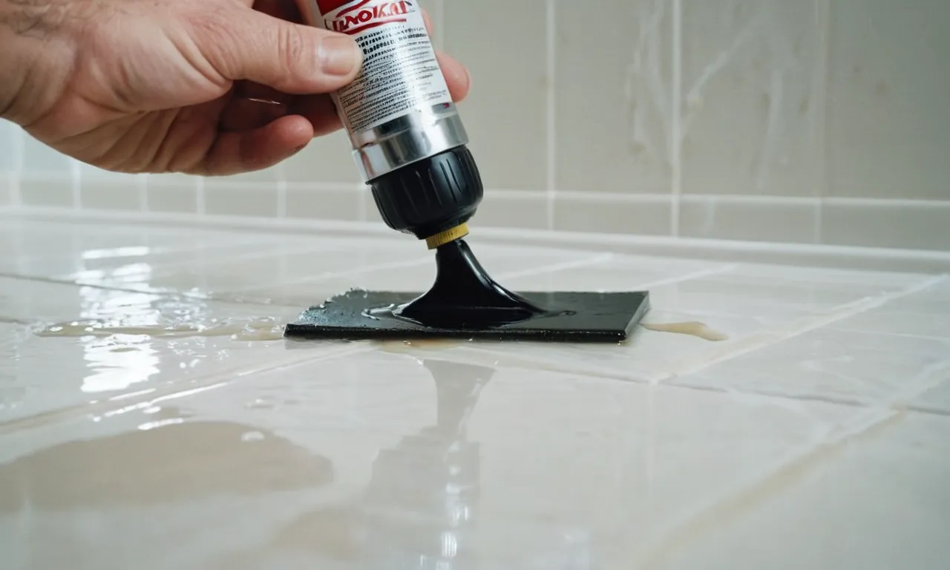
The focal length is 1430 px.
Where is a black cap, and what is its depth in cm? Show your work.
Location: (430, 193)
Opposite edges: (379, 210), (481, 177)
Span in the image = sqrt((481 - 379)^2 + (210 - 177)^2) = 107 px
Physical span ≈ 4.2 cm
Depth = focal length * physical span / span in the image = 1430 * 4.2 / 107 = 56.1 cm
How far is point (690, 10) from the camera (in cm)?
81.2
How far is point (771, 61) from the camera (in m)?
0.78
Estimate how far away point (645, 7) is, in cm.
83.4
